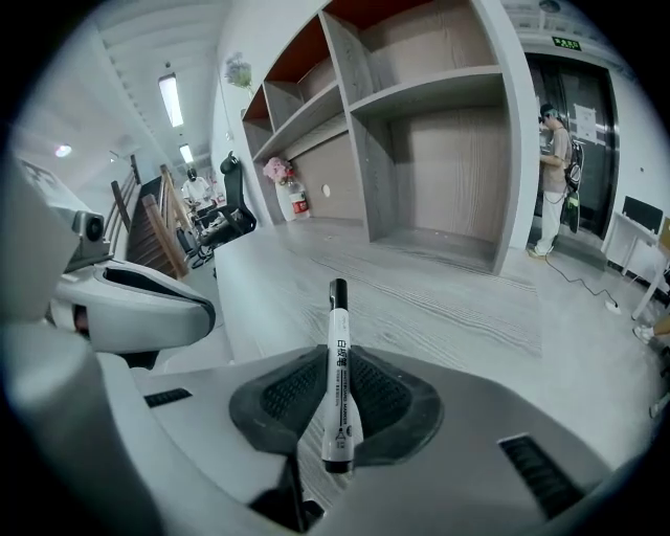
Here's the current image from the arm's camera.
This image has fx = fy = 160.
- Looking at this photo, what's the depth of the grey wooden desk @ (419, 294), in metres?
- about 0.187 metres
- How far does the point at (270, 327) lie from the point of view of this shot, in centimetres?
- about 18.9 centimetres
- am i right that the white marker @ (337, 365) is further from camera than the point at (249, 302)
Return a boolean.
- false
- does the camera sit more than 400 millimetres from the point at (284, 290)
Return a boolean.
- false
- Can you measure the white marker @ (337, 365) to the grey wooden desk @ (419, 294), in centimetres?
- about 13.9 centimetres
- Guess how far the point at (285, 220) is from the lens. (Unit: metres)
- about 0.784 metres
